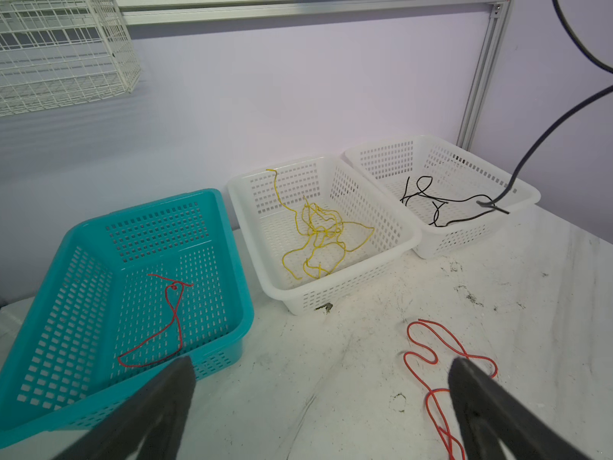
Out of point (612, 160) and point (331, 429), which is closer in?

point (331, 429)

From where the camera sits, does point (562, 143) lie nearer than point (580, 307)?

no

Tell me how far into the scene point (496, 69) sits, measured from the camera. I need it in mm. Just the number.

649

From this vantage point, how far off is point (211, 100) in mm? Just the number.

491

Point (395, 156) — depth in mm? Just the number.

688

dist point (395, 156) to point (562, 143) in mm? Just the number.

378

